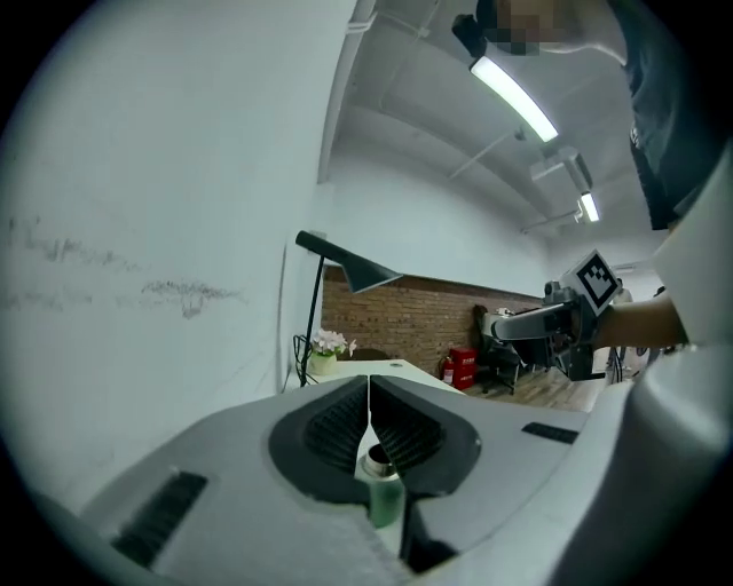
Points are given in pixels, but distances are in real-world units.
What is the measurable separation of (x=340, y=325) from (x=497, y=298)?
255.1cm

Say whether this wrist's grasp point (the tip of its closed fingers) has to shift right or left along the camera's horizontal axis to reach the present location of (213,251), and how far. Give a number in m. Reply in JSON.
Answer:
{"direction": "left", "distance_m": 0.143}

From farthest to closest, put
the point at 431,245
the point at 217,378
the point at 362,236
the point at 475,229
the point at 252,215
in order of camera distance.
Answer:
1. the point at 475,229
2. the point at 431,245
3. the point at 362,236
4. the point at 252,215
5. the point at 217,378

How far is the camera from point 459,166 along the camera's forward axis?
79.54 inches

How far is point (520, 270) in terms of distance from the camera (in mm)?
2589

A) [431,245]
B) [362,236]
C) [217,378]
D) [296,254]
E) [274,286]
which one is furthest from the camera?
[431,245]

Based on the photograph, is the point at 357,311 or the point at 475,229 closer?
the point at 357,311

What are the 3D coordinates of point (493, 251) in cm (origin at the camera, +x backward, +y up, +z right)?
(-234.8, 64.8, 201.0)

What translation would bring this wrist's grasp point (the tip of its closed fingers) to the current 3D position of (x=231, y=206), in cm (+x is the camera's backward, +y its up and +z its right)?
(-3.0, 14.1, -14.5)

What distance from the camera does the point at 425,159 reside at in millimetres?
2042

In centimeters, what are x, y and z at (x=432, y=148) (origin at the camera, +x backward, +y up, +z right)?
(-183.3, 192.6, 88.3)

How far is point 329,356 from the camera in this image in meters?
0.690

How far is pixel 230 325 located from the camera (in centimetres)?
16.6

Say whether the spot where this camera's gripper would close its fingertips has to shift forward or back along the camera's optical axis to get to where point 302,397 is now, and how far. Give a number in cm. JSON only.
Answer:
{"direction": "back", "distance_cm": 3.4}

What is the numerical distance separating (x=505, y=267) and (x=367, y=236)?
7.994 ft

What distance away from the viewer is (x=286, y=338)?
0.637 meters

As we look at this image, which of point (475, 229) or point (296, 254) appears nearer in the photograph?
point (296, 254)

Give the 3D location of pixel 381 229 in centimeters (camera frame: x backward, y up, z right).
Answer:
(-182.3, 68.6, 17.2)

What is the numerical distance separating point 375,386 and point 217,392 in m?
0.157

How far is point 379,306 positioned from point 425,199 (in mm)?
1482

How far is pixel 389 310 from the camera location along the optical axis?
6.482ft

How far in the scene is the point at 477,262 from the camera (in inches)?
87.55

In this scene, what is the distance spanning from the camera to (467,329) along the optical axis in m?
2.278

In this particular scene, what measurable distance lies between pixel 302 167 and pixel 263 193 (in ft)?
1.431

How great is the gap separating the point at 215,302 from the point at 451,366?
2.482 metres

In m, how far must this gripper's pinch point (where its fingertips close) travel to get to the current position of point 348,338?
1.806
